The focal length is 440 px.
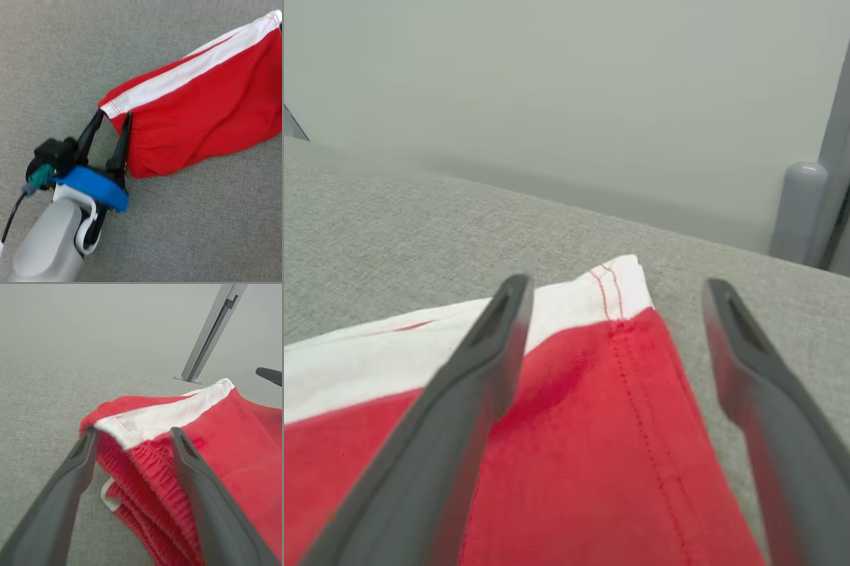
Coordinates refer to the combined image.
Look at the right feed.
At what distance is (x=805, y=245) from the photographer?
0.43m

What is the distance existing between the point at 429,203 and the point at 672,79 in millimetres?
261

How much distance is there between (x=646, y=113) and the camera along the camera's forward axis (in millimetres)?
447

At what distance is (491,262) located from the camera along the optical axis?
0.24 meters

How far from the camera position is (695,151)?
17.42 inches

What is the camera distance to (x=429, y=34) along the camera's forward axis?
0.53 m

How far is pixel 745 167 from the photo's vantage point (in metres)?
0.42

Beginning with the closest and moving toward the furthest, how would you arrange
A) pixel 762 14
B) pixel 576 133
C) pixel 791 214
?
pixel 762 14 → pixel 791 214 → pixel 576 133

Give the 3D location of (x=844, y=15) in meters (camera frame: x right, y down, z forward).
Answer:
(0.202, -0.195, 0.288)

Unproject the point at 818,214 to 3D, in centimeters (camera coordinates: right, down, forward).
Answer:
(24.8, -6.7, 40.7)

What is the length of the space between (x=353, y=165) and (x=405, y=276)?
0.15 meters

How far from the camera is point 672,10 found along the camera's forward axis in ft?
1.17

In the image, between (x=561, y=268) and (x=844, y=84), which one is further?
(x=844, y=84)

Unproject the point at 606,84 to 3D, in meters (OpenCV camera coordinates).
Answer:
(0.041, -0.207, 0.448)

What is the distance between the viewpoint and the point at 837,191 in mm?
390

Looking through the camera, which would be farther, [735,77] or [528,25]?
[528,25]

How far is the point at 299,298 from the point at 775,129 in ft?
1.25

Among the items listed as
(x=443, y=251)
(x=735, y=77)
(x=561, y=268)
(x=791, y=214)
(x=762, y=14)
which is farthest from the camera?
(x=791, y=214)

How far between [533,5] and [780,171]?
0.29 meters

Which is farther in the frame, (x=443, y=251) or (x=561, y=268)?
(x=443, y=251)

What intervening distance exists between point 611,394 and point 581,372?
0.02 m

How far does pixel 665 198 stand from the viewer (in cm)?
50.9

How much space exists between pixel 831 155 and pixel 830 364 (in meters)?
0.28
